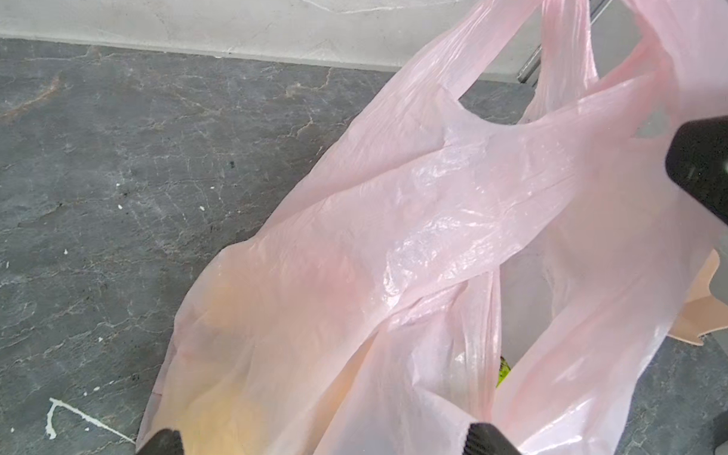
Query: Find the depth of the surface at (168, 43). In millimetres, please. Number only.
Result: 484
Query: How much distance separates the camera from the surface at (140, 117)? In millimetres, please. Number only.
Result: 410
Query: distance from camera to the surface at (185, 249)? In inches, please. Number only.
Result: 14.0
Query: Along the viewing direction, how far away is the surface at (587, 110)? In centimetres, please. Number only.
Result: 15.7
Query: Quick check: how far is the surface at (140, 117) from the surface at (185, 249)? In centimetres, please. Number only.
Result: 16.0
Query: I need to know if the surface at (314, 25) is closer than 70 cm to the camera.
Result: yep
